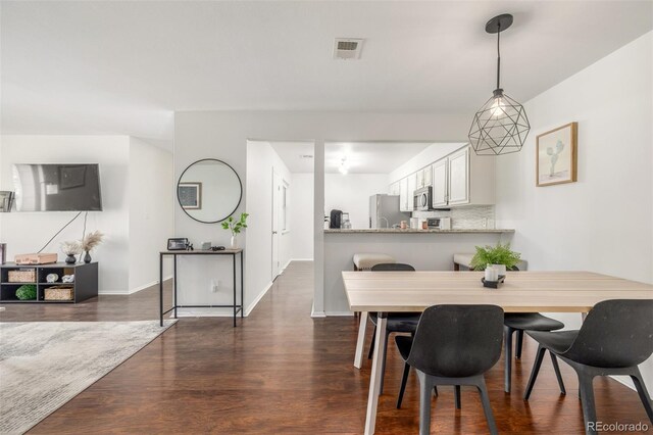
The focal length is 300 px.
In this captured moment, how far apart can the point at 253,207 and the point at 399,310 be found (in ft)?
9.77

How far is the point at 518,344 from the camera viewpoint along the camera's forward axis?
2.51 meters

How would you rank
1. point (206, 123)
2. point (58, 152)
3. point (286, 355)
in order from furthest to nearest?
1. point (58, 152)
2. point (206, 123)
3. point (286, 355)

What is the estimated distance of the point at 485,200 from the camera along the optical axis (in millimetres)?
3736

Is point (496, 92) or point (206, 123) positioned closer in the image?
point (496, 92)

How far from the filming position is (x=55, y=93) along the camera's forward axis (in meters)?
3.03

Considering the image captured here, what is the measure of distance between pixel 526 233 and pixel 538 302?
2032 mm

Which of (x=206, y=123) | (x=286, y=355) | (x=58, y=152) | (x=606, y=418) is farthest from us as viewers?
(x=58, y=152)

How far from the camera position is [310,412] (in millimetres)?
1854

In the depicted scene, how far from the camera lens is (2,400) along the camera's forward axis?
1947 millimetres

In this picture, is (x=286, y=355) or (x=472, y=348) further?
(x=286, y=355)

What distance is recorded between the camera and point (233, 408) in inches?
73.9

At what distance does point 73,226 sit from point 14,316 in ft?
4.70

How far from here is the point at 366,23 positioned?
1938 millimetres

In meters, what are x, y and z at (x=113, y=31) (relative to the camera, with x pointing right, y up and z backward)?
(-1.45, 1.27, -2.02)

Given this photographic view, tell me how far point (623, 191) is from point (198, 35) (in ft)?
10.7

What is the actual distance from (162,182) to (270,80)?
3745mm

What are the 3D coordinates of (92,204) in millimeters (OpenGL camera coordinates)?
(-3515, 191, -4441)

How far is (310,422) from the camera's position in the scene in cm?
176

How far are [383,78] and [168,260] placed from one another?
4995 millimetres

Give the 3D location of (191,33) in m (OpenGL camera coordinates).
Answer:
(-0.94, 1.28, -2.05)

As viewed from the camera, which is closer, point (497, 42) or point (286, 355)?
point (497, 42)

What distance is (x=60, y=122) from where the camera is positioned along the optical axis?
155 inches
